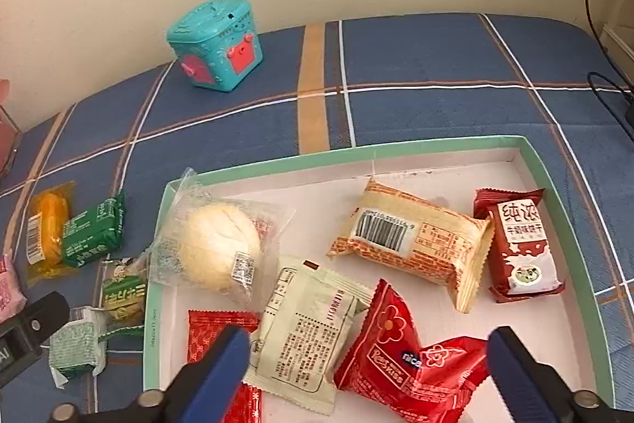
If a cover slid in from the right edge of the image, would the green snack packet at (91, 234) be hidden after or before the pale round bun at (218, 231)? after
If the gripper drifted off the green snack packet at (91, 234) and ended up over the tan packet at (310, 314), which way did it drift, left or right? right
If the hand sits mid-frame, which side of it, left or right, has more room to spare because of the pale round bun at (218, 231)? right
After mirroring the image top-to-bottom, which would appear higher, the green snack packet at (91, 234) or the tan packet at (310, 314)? the tan packet
